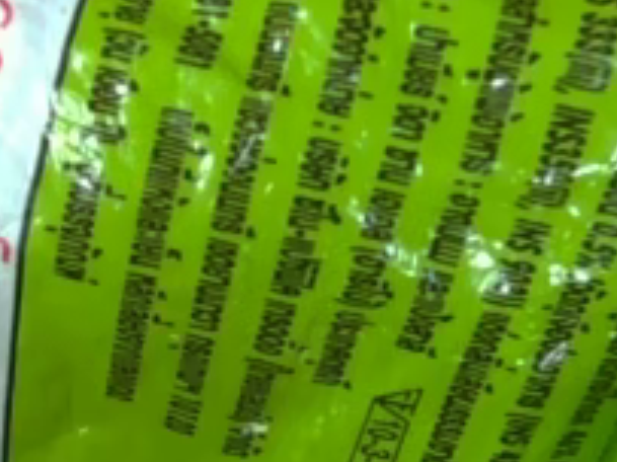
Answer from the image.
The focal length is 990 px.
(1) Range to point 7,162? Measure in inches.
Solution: 2.7in
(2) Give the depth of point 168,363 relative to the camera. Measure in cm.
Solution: 7.4cm
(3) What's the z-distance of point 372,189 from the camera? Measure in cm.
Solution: 6.9cm
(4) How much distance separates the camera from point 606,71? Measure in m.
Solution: 0.065m
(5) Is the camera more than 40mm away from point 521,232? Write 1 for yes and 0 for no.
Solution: 1
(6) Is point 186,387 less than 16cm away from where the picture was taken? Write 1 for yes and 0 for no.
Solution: 1
